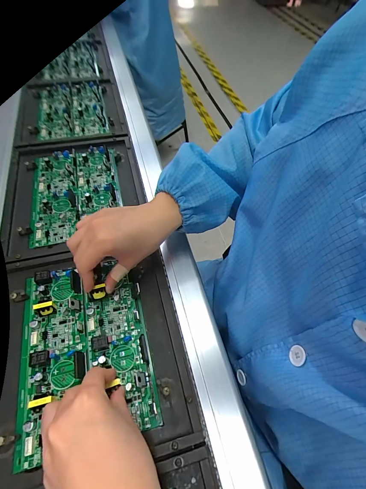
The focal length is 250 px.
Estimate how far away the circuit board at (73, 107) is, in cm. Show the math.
Edge pixels: (37, 123), (109, 123)
Real size ≈ 17.0 cm
Apparent size = 109 - 37 = 72 px
Depth = focal length * real size / apparent size = 250 * 17.0 / 72 = 59.0 cm
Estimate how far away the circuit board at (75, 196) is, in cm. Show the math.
Edge pixels: (65, 150), (65, 243)
Real size ≈ 17.0 cm
Apparent size = 243 - 150 = 93 px
Depth = focal length * real size / apparent size = 250 * 17.0 / 93 = 45.7 cm
